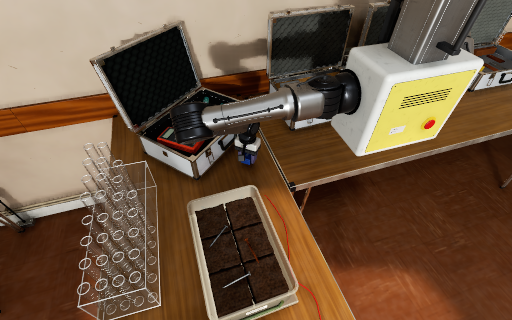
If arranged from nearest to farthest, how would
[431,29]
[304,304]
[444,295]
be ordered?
[431,29] → [304,304] → [444,295]

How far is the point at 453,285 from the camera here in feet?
4.900

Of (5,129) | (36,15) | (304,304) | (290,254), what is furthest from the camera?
(5,129)

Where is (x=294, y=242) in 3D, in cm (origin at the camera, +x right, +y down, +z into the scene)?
(13.3, 28.4, 91.6)

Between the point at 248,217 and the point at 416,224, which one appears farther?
the point at 416,224

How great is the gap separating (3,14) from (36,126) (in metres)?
0.524

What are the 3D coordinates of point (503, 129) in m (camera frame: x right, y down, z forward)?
(1.254, -0.155, 1.348)

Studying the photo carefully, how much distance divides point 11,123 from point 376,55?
5.344ft

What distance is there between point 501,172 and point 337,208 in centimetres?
140.0

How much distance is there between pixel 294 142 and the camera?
4.162 ft

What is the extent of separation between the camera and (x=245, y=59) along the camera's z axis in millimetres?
1469

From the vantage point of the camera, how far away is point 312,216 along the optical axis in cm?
179.5

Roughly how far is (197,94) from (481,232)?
1.967 meters

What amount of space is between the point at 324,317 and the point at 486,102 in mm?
1556

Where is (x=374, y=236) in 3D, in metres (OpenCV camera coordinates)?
(0.756, 0.488, 1.697)

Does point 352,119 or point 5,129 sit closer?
point 352,119

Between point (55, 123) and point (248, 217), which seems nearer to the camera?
point (248, 217)

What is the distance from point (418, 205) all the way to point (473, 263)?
0.437m

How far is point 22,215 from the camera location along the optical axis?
171.7 centimetres

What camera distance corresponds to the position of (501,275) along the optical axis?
1.534 metres

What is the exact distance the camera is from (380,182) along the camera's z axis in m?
2.004

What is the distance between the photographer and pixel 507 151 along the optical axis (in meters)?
2.248

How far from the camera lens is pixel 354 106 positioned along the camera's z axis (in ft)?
2.475
